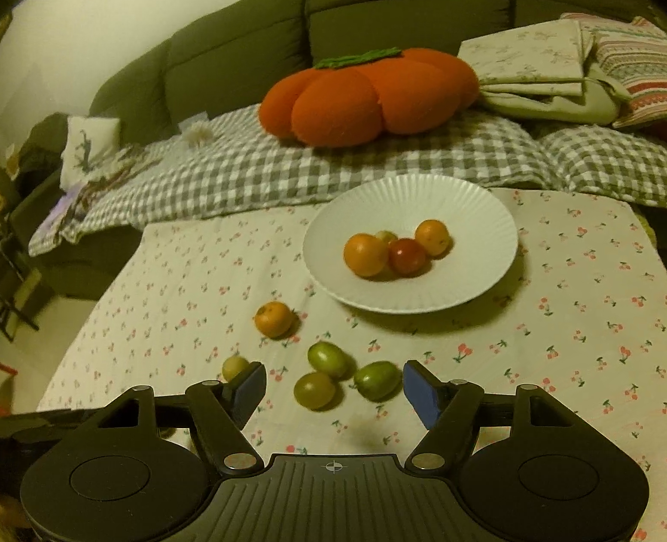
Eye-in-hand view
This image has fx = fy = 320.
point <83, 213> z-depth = 736 millimetres
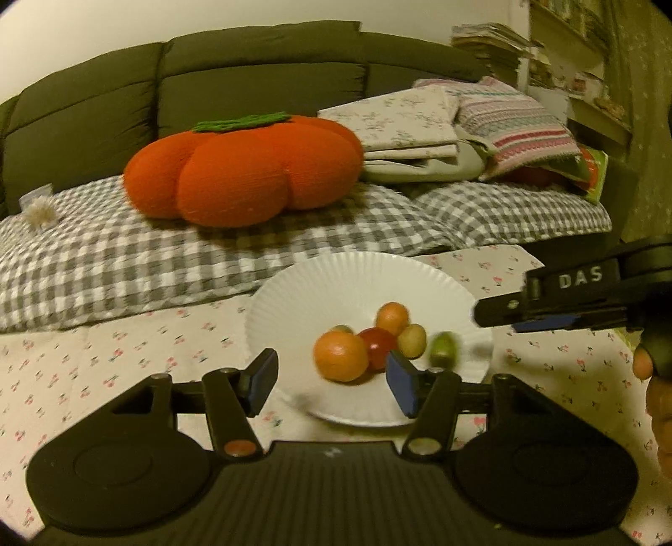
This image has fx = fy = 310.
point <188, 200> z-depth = 304 millimetres
